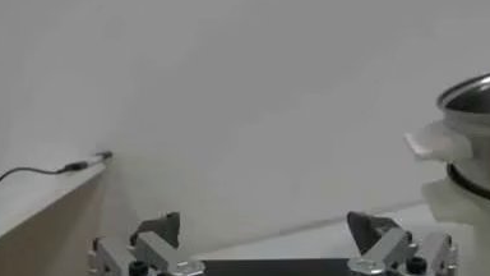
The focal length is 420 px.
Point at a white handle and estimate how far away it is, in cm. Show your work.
Pixel: (438, 145)
Edge pixels: (407, 142), (468, 142)
Size in pixels = 468 - 407 = 61 px
Real size ~ 5.4 cm
Depth = focal length * real size / size in pixels = 420 * 5.4 / 61 = 37.2 cm
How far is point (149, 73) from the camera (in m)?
0.731
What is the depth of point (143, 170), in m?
0.756
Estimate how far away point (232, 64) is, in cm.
71.2
